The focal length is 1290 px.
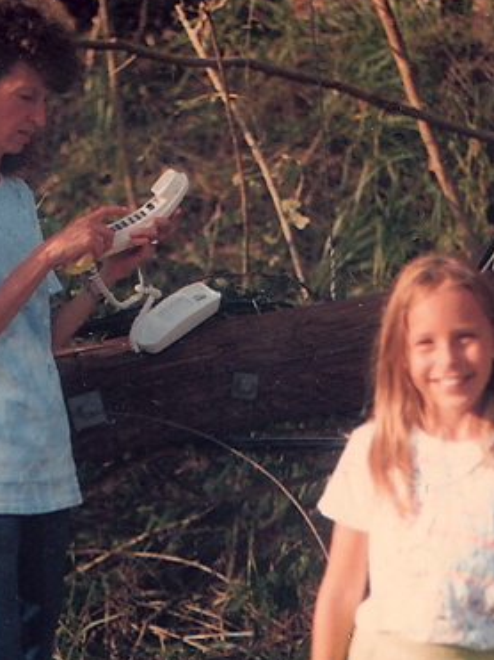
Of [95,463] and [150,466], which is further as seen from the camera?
[150,466]

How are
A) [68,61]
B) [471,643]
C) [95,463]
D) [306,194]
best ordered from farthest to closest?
[306,194]
[95,463]
[68,61]
[471,643]

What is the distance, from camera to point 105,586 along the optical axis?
3.73 meters

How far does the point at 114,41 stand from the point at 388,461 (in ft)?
6.34

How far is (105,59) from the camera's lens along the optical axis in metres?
5.10

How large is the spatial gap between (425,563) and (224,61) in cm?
204

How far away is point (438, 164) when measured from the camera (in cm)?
404

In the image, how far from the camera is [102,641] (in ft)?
12.0

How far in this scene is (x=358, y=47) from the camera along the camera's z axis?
517 cm

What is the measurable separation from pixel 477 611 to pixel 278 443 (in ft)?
3.56

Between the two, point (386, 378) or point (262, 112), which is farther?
point (262, 112)

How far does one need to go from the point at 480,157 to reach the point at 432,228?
0.35 metres

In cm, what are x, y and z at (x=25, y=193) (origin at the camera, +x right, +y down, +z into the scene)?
(-46, -29, 269)

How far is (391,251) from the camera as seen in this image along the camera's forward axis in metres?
4.75

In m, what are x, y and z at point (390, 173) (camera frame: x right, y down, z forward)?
(0.54, -0.59, 4.91)

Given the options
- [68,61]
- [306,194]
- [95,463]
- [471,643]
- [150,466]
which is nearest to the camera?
[471,643]

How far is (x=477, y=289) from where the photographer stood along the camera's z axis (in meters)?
2.17

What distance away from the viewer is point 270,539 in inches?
150

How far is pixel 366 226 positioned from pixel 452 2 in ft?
3.43

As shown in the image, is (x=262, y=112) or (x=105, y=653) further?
(x=262, y=112)

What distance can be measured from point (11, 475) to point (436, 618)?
0.86 meters

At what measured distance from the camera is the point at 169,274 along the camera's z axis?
474 centimetres

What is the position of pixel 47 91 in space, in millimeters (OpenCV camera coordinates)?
(-409, -486, 2652)
